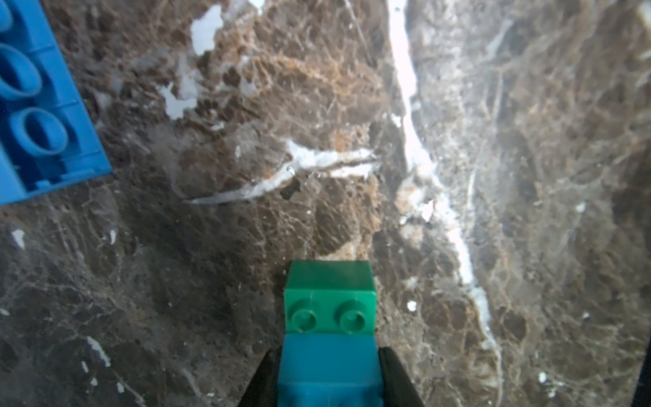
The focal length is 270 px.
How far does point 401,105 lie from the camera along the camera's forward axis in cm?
9.1

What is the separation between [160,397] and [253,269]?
8.8 centimetres

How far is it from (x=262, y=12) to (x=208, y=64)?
23mm

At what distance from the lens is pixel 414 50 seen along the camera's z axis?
0.282ft

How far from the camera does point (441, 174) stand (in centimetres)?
9.7

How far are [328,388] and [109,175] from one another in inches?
4.10

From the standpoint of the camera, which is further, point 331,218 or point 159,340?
point 159,340

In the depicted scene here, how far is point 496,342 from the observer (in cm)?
11.8

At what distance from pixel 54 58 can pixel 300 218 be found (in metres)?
0.10

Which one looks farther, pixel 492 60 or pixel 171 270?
pixel 171 270

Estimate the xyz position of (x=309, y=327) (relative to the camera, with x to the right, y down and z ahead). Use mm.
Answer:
(-6, 39, 92)

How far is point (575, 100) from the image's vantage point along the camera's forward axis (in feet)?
0.29

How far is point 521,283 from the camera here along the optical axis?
10.9cm

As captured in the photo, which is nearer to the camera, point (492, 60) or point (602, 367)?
point (492, 60)

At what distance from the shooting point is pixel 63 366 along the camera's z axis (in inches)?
5.18

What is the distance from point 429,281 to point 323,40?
92 mm

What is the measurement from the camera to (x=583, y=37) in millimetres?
83

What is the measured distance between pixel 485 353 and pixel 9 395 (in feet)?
0.78

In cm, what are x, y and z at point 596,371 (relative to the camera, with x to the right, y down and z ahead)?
(12.1, 7.0, 12.1)

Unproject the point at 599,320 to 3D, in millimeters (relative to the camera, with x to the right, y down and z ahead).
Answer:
(114, 46, 113)

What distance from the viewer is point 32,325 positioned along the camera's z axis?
12.4 cm
